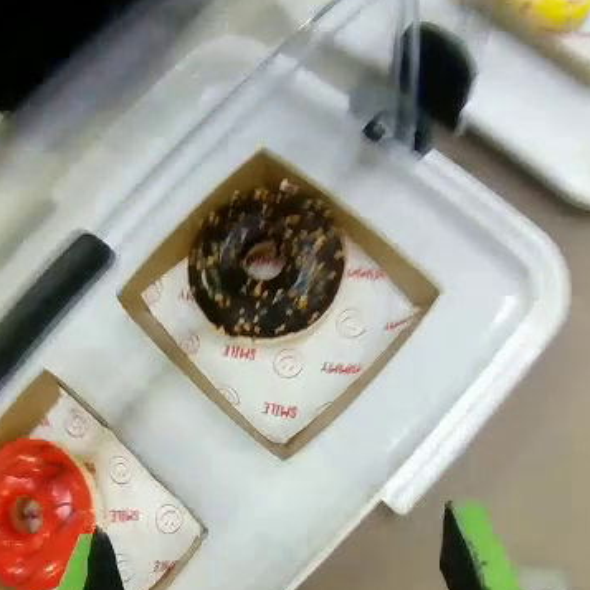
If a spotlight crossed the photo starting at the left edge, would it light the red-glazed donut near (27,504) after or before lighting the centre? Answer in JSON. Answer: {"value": "before"}
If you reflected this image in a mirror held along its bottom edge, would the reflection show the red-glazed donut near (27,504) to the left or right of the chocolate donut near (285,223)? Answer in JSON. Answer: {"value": "left"}
